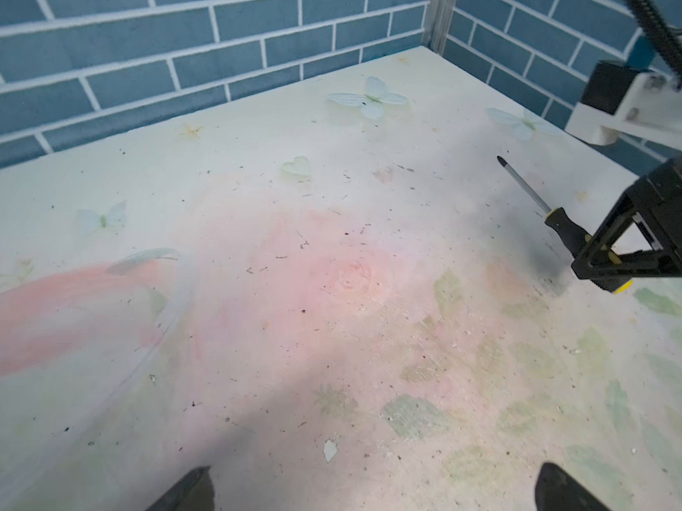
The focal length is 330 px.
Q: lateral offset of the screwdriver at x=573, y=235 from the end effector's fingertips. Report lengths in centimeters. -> 17.5cm right
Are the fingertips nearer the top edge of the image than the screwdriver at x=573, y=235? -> no
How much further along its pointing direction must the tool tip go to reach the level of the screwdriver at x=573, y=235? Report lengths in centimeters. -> approximately 20.4cm
